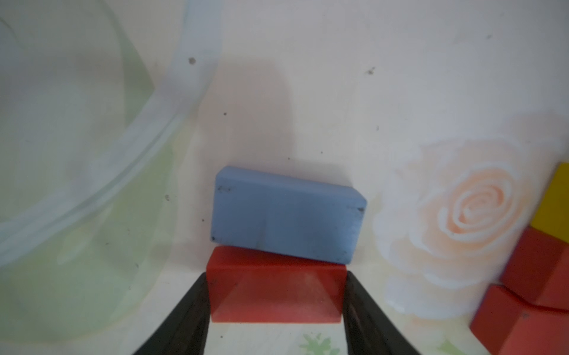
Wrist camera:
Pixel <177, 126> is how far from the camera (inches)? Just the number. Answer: 3.5
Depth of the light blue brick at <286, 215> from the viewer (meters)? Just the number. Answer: 0.080
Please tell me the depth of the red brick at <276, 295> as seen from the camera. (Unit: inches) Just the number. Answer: 3.4
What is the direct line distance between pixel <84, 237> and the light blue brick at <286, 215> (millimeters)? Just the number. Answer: 105
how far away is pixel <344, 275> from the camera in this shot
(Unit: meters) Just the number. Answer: 0.084
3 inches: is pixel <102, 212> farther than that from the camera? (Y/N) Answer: Y
